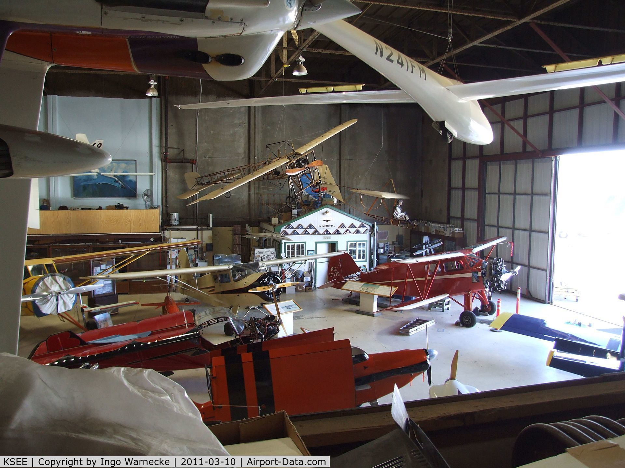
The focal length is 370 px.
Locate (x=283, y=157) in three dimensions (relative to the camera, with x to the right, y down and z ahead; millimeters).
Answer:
(-1060, -2747, 13453)

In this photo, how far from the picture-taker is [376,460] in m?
1.43

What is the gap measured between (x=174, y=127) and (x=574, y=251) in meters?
19.9

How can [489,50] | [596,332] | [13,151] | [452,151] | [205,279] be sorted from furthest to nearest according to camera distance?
[452,151] → [489,50] → [205,279] → [596,332] → [13,151]

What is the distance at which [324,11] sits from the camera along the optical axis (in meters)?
2.32

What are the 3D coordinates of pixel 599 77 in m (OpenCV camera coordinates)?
(3.38, -1.85, 4.40)

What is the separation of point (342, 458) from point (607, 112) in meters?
13.4

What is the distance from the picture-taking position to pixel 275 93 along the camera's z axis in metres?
18.2

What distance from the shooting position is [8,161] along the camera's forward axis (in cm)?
200

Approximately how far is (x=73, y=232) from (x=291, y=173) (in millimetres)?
8034

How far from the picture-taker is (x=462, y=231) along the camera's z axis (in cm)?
1692

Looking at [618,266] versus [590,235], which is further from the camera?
[590,235]

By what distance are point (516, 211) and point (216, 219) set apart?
12776mm

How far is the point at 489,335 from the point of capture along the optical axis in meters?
9.32

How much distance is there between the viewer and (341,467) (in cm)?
148

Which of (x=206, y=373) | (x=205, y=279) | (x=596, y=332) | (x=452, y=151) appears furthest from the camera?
(x=452, y=151)

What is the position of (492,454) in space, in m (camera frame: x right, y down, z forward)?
(0.97, 1.19, 2.02)

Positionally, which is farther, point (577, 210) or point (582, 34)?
point (577, 210)

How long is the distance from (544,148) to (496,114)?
2056mm

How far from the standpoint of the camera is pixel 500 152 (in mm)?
14930

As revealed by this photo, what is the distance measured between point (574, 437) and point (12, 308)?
3.35 m

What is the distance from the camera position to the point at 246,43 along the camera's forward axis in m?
2.38

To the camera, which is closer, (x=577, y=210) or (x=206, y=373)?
(x=206, y=373)
